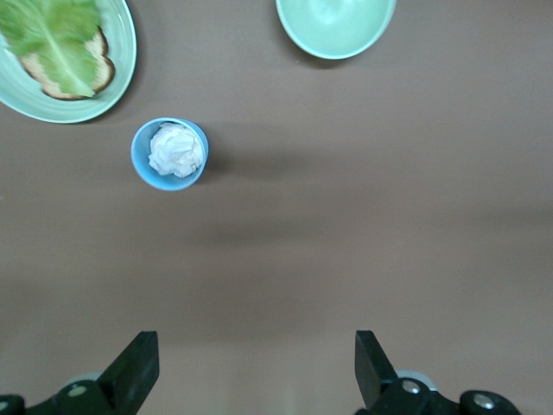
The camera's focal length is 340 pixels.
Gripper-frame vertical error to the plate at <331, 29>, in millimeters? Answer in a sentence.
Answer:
For the arm to point straight at the plate at <331, 29>, its up/down shift in the tool frame is 266 mm up.
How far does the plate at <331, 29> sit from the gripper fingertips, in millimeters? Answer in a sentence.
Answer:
From the end effector fingertips to the plate at <331, 29> it is 392 mm.
